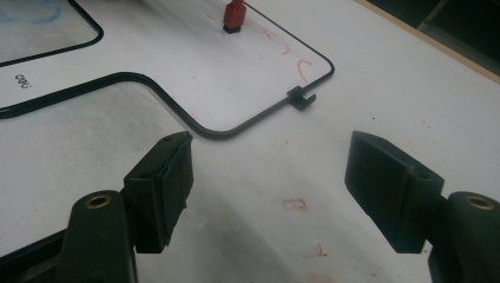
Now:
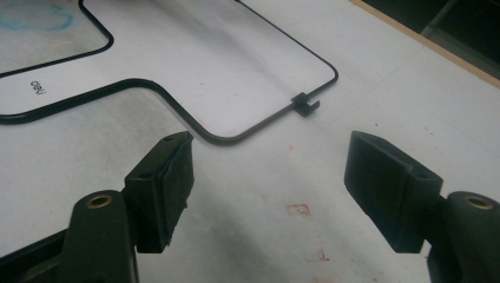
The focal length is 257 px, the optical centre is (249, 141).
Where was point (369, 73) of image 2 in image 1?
[366, 67]
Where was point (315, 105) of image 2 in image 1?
[311, 99]
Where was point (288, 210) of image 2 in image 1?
[284, 205]
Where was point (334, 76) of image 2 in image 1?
[330, 69]
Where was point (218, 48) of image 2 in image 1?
[212, 42]
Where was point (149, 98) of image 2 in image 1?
[140, 92]
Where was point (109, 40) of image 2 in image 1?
[98, 33]
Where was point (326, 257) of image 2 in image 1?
[323, 253]
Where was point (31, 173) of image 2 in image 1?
[15, 170]
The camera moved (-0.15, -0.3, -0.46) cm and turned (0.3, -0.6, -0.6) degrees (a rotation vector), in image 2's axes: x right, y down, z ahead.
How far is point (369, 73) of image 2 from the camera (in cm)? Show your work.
In image 1: (366, 67)
Lens distortion: small
With the camera's turn undone = (366, 67) rotated by (-0.3, 0.6, 0.6) degrees = (370, 69)
Parallax in y = 69 - 73 = -4 px, too small to triangulate
Depth ~ 27.3 cm
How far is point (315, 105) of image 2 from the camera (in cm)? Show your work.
In image 1: (311, 99)
Lens distortion: small
With the camera's turn undone = (311, 99) rotated by (-0.3, 0.6, 0.6) degrees = (314, 101)
Parallax in y = 101 - 105 = -4 px, too small to triangulate
Depth ~ 20.4 cm
